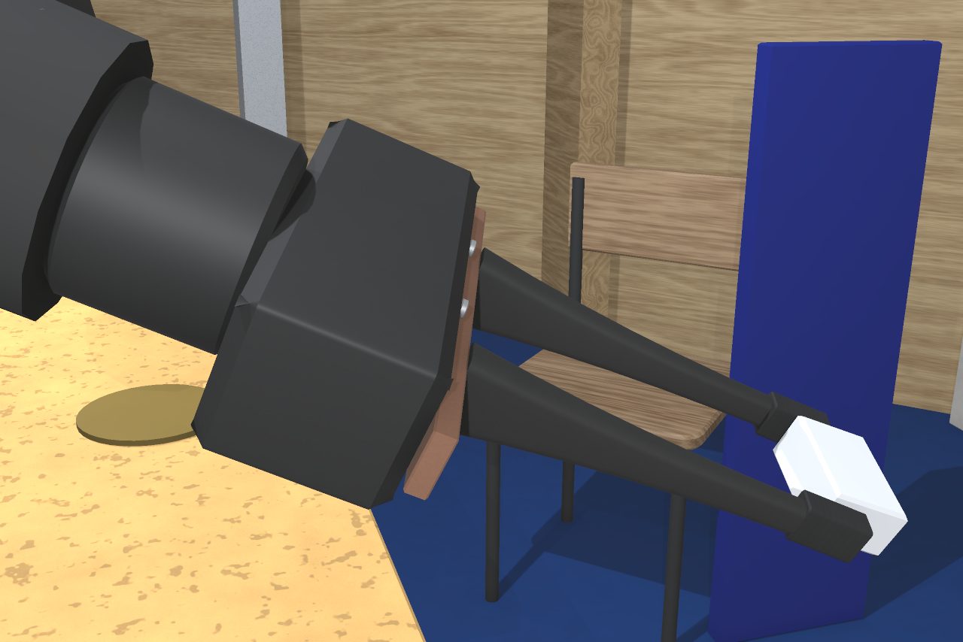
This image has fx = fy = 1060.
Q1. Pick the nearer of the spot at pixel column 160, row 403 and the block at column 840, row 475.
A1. the block at column 840, row 475

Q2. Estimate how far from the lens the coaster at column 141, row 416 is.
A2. 0.730 metres

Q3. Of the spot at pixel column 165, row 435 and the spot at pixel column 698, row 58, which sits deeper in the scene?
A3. the spot at pixel column 698, row 58

